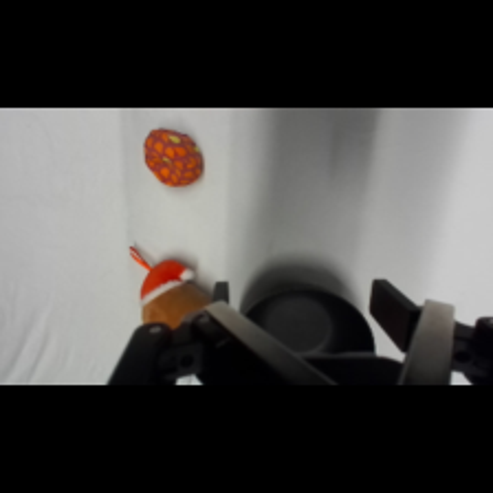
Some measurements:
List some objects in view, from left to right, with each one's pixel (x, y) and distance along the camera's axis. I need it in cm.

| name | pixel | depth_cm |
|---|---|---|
| plush toy with red hat | [168, 293] | 33.4 |
| orange patterned ball | [172, 157] | 29.3 |
| black bowl | [309, 320] | 38.5 |

